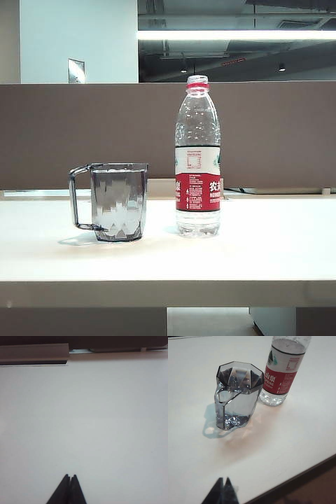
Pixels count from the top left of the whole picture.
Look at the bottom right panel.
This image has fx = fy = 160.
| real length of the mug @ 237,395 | 12 centimetres |
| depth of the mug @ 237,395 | 25 centimetres |
